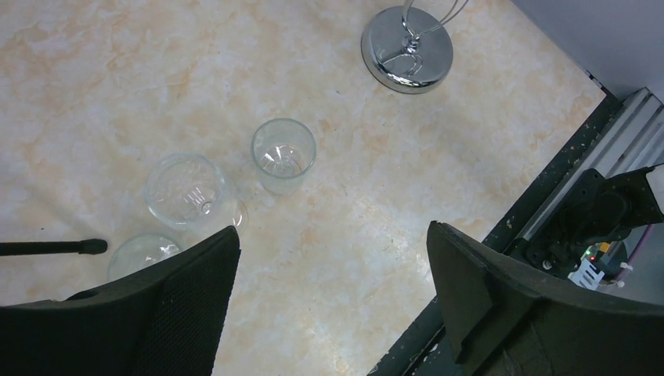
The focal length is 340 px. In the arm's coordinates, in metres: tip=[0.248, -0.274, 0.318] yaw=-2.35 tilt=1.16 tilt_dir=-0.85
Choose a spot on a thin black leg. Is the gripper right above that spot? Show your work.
Thin black leg: at (47, 247)
Going straight down, the gripper lands at: (301, 268)
Error right in the picture ≈ -0.265 m
Error up in the picture ≈ 0.014 m
Picture right, in the arm's axes = (cos(yaw), sin(yaw)) = (cos(-2.35), sin(-2.35)) = (-0.703, -0.711)
Picture up, in the arm's axes = (-sin(yaw), cos(yaw)) = (0.711, -0.703)
Move = error right × picture right + error up × picture up = -0.265 × (-0.703, -0.711) + 0.014 × (0.711, -0.703) = (0.196, 0.179) m
New position = tip + move = (0.248, -0.274) + (0.196, 0.179) = (0.444, -0.095) m
Distance to move = √(0.196² + 0.179²) = 0.265 m
Lined up (within 0.02 m)? 0.265 ≥ 0.02, so no
